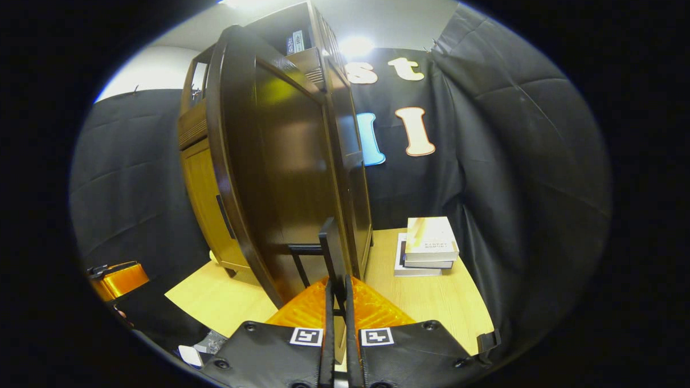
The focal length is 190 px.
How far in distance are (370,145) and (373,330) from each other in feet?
2.970

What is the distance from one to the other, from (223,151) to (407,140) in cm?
93.1

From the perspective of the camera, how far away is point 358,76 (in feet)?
2.715

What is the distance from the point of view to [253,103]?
99 millimetres

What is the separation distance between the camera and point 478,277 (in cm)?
72.5

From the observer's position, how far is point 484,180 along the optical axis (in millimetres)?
748

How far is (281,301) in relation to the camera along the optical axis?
0.355 ft

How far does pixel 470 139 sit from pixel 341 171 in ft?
2.862

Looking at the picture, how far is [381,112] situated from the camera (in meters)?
0.865

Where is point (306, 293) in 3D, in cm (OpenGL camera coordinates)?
(-2.5, -7.3, -10.1)

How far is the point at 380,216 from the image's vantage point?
95.4 centimetres

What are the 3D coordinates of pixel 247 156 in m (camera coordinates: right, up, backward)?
(-0.060, 0.027, -0.099)

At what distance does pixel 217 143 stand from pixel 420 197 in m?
0.968

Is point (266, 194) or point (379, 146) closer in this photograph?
point (266, 194)

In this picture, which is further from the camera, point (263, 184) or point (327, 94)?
point (327, 94)

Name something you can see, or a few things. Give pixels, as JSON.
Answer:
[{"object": "table", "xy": [430, 299]}]

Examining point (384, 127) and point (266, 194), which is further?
point (384, 127)

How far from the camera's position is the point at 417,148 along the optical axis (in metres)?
0.871
